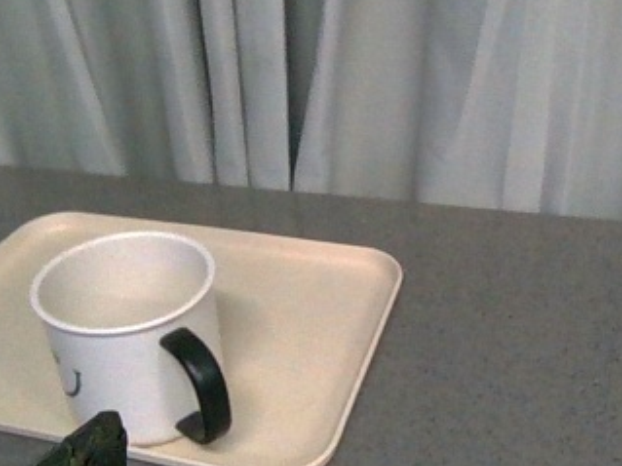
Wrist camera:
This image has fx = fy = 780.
What is the real-world size of the mug at [131, 334] at its longest?
12.2 centimetres
Ignore everything else; how wide is the mug at [131, 334]?
8.4 centimetres
Distance of the mug at [131, 334] relative to the plate at [316, 314]?
17.0 centimetres
